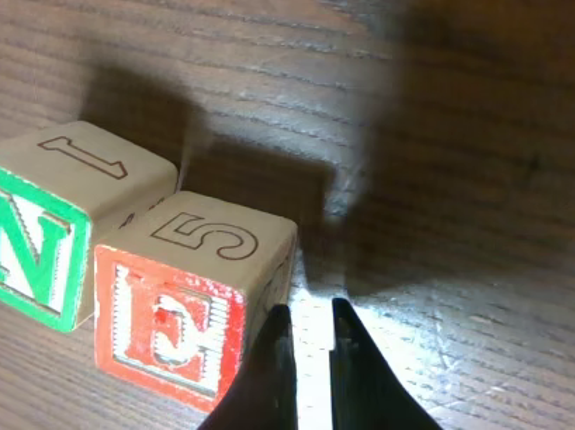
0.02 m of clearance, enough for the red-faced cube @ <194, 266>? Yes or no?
No

